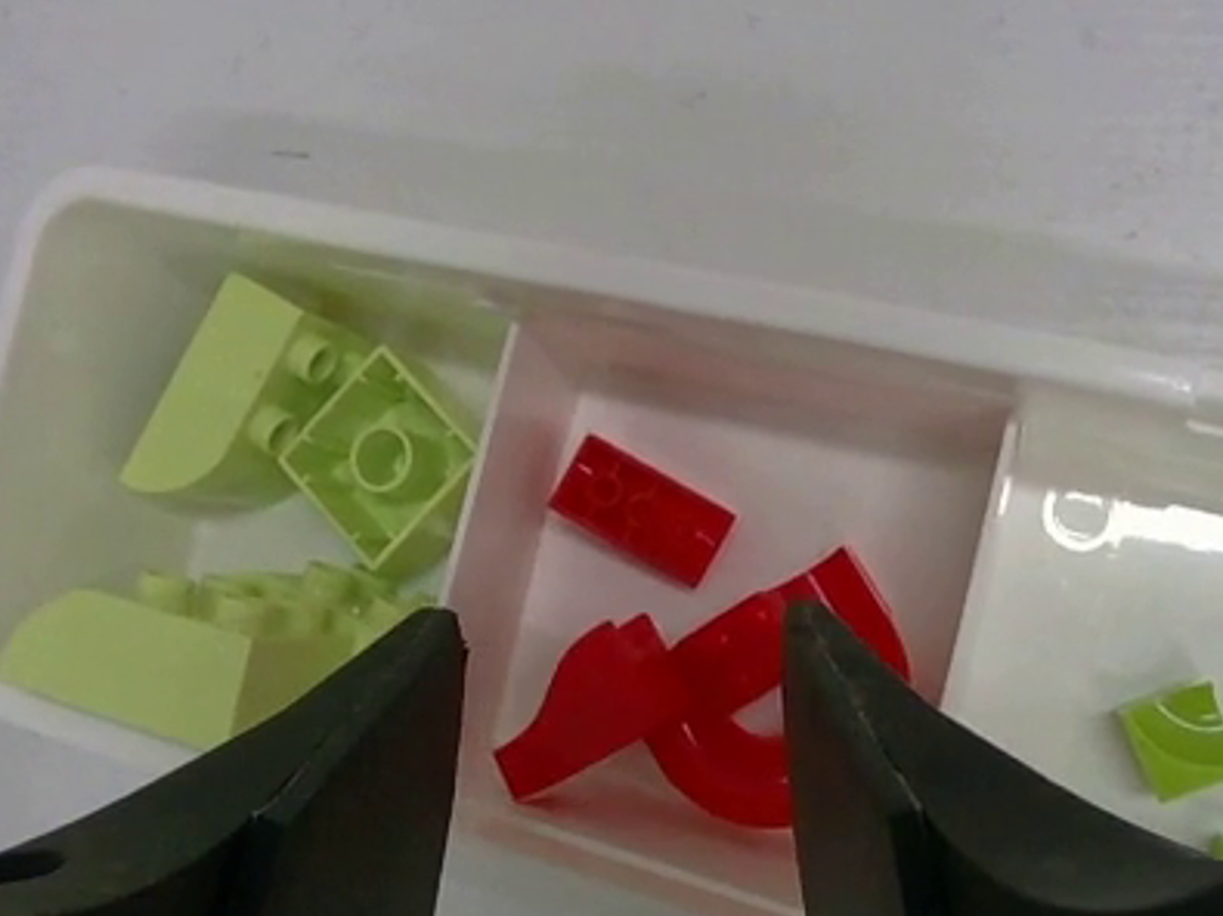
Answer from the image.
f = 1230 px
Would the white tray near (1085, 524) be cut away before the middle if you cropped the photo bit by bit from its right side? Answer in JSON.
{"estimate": "yes"}
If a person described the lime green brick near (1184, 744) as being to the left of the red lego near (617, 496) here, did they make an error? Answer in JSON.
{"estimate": "yes"}
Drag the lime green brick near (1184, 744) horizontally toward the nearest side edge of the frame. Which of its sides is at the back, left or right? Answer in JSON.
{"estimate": "left"}
